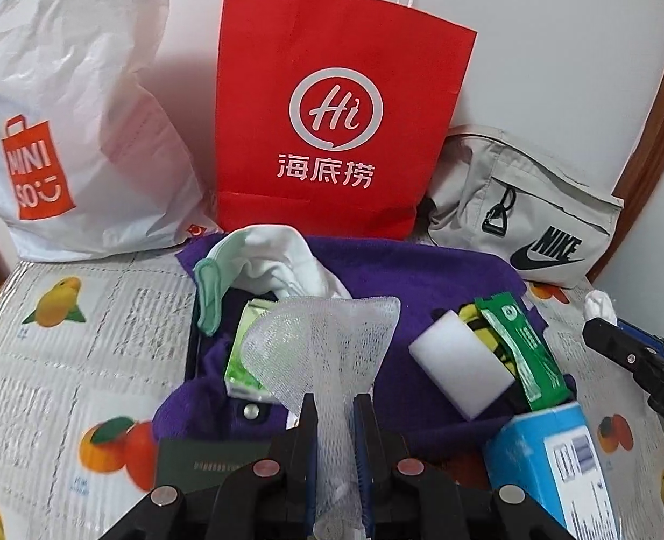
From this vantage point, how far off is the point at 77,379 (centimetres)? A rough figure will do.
The camera is 20 cm from the point at 77,379.
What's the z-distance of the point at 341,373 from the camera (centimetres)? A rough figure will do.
Maybe 13 cm.
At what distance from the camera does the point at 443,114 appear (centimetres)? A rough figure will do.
It's roughly 29 cm from the lens.
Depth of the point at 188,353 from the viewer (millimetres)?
The depth is 209 mm.
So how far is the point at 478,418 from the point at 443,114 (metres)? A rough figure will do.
Roughly 0.28 m.
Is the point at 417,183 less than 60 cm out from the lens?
yes
